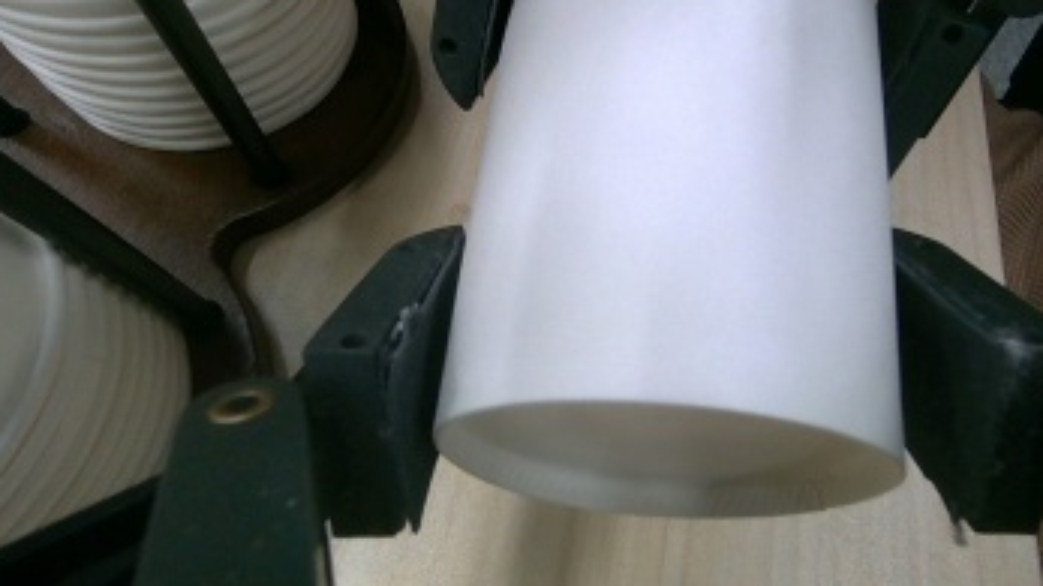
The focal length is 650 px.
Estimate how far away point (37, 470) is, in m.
0.097
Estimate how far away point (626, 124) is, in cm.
6.7
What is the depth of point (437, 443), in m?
0.071
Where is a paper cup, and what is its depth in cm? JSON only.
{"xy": [671, 374], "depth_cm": 5.6}
